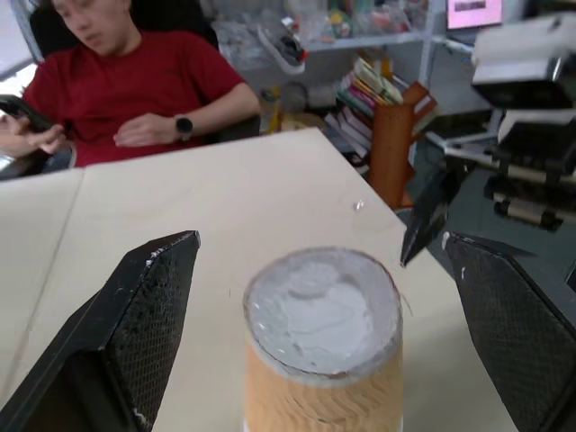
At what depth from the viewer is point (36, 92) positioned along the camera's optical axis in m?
0.908

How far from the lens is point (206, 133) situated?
3.040 ft

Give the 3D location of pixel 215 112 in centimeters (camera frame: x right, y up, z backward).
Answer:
(-18.8, 26.9, -91.2)

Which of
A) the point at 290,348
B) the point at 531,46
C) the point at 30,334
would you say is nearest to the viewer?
the point at 290,348

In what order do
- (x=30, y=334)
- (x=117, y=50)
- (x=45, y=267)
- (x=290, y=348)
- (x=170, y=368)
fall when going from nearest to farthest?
(x=170, y=368), (x=290, y=348), (x=30, y=334), (x=45, y=267), (x=117, y=50)

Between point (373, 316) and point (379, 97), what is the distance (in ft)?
4.362

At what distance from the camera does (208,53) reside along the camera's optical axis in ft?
3.111

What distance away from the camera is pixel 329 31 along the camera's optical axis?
142.5 cm

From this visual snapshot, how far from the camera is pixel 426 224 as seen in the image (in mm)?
209

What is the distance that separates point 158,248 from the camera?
79mm

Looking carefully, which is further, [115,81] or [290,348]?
[115,81]

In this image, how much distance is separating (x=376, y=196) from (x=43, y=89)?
0.925 metres

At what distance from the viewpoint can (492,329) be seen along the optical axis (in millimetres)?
78

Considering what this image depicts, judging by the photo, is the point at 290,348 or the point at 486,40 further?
the point at 486,40

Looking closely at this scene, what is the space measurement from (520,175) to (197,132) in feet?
2.658

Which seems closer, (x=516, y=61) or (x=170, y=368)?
(x=170, y=368)

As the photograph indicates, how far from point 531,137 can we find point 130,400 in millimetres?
220

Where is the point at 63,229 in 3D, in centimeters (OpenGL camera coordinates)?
(-28.4, -1.7, -44.2)

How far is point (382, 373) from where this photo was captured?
13.0cm

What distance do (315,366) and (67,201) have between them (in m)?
0.499

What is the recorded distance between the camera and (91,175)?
0.557m

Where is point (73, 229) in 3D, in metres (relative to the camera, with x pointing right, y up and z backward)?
(-0.270, -0.017, -0.441)

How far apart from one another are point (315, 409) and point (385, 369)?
3.0 centimetres
